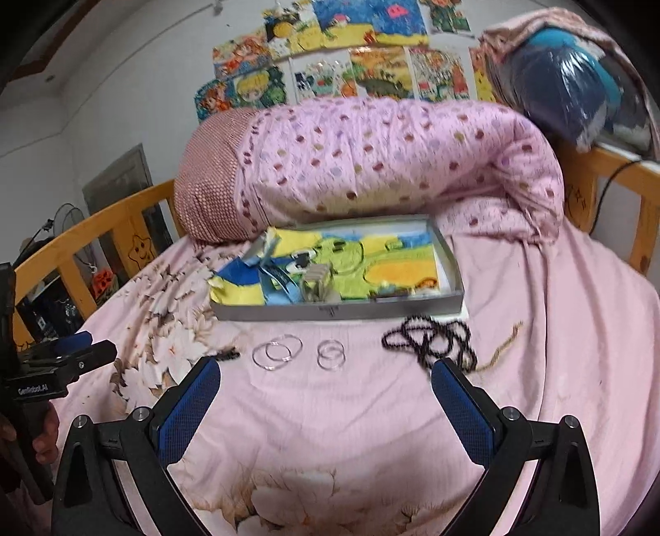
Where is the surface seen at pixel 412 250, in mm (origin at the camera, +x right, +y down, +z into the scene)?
(152, -64, 423)

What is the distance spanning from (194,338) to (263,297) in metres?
0.125

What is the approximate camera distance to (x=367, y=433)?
183 mm

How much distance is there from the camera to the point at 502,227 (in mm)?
374

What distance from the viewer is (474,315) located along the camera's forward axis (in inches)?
10.44

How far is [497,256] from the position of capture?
1.152ft

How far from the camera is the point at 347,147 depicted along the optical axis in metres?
0.435

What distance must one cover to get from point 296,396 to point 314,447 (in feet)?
0.199

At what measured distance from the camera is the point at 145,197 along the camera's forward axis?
55.4 centimetres

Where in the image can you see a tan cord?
(500,351)

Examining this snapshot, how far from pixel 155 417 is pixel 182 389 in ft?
0.060

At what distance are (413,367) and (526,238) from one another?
345mm

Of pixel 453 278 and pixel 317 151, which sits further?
pixel 317 151

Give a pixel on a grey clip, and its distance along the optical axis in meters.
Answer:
[318,283], 0.311 meters

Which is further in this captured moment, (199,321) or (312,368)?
(199,321)

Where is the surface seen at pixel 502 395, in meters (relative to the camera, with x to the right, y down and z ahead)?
(0.159, 0.098, 0.173)

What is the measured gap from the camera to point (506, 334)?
228 millimetres

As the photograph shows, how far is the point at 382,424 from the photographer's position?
0.617ft

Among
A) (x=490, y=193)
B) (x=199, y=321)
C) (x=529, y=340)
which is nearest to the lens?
(x=529, y=340)
